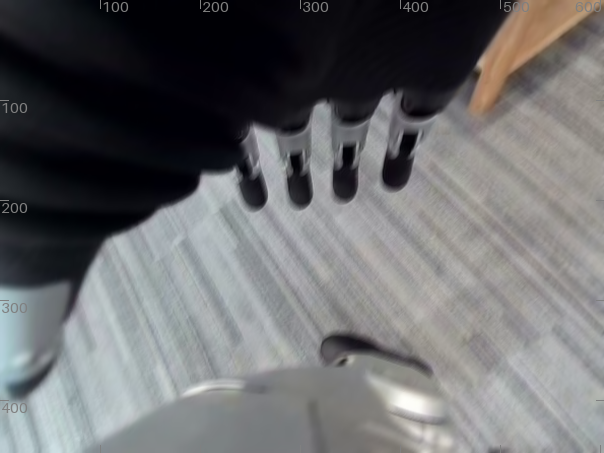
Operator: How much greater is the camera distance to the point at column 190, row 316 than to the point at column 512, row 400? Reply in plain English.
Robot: With the point at column 512, row 400 set to zero depth, the point at column 190, row 316 sits at 16.2 centimetres.
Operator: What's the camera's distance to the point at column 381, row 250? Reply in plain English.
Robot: The distance from the camera to the point at column 381, row 250 is 55.8 centimetres.
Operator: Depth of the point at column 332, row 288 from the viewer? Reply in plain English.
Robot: Seen from the camera, the point at column 332, row 288 lies at a depth of 56.2 centimetres.
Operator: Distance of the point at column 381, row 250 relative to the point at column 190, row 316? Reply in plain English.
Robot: Taking depth into account, the point at column 190, row 316 and the point at column 381, row 250 are 39.1 centimetres apart.
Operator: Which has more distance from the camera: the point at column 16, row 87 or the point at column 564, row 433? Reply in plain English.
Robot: Of the point at column 564, row 433 and the point at column 16, row 87, the more distant from the viewpoint is the point at column 564, row 433.
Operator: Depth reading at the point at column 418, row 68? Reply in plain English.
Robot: Looking through the camera, the point at column 418, row 68 is about 6.9 centimetres away.
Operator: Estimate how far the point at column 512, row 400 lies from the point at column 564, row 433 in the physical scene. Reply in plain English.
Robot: A straight line from the point at column 564, row 433 to the point at column 512, row 400 would be 7.2 centimetres long.
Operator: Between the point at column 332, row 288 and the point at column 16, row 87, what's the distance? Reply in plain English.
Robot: Between the point at column 332, row 288 and the point at column 16, row 87, the distance is 54.1 centimetres.
